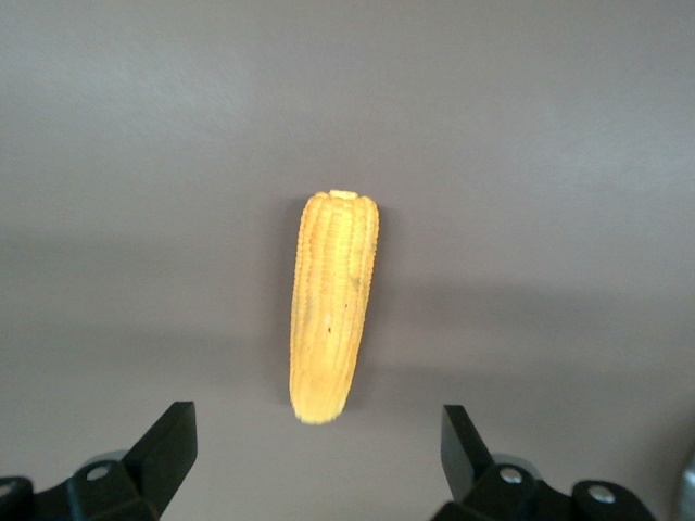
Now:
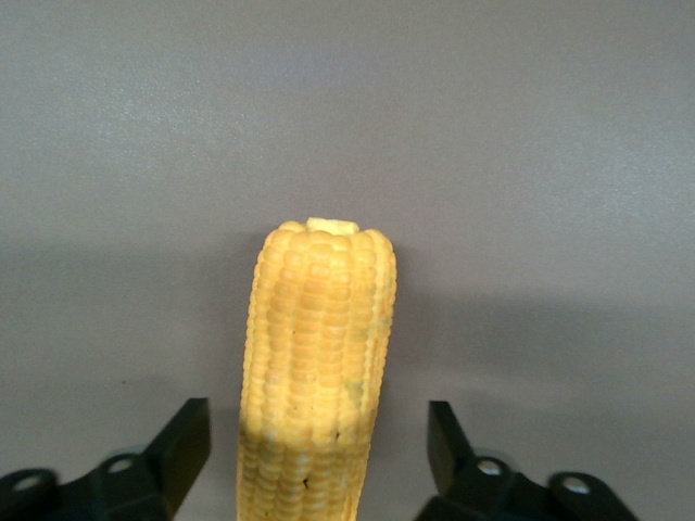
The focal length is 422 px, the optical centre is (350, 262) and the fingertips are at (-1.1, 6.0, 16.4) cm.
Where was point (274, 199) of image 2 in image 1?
[307, 178]
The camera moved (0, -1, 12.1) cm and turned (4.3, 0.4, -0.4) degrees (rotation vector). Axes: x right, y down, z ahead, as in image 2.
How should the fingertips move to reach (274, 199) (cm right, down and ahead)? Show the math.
Match in image 1: (307, 178)
Lens distortion: small
Without the rotation = (307, 178) rotated by (-4.3, -0.4, 0.4) degrees = (305, 210)
Parallax in x = 305 − 274 = 31 px
Pixels from centre = 305 − 350 = -45 px
Depth = (focal length × move right − pixels from centre × move ahead) / parallax = (422 × 0 − (-45) × 12.1) / 31 = (0 − (-544.5)) / 31 = 544.5 / 31 = 17.6 cm
Right of the camera = (x − centre x) × depth / focal length = (274 − 350) × 17.6 / 422 = -3.2 cm
Down from the camera = (y − centre y) × depth / focal length = (199 − 262) × 17.6 / 422 = -2.6 cm
From the fingertips = (right, down, depth) − fingertips = (-3.2, -2.6, 17.6) − (-1.1, 6.0, 16.4) = (-2.1, -8.6, 1.2) cm
Would the fingertips close on that exact spot? no
